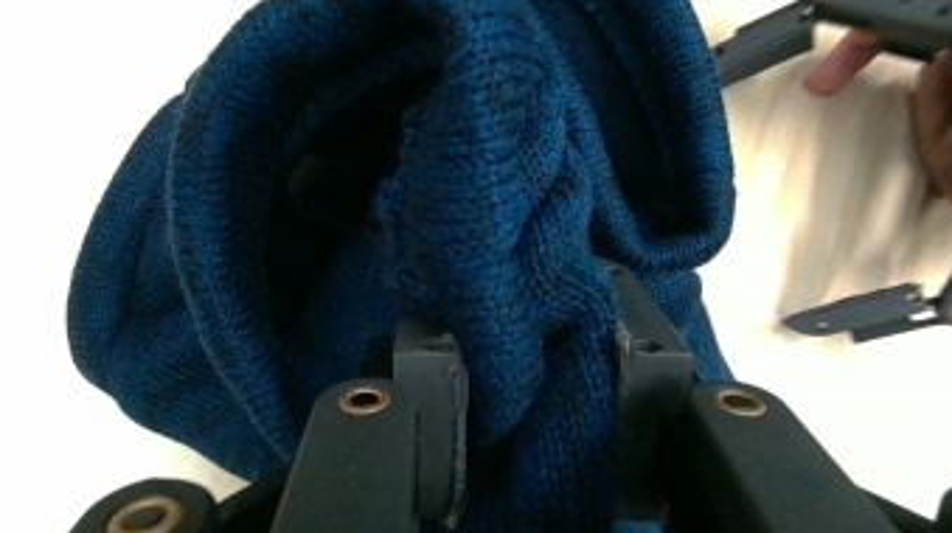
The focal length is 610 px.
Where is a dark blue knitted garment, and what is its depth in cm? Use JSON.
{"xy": [436, 133], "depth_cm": 7.7}
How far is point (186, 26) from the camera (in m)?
0.201
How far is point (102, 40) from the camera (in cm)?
19.5
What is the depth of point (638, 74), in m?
0.112
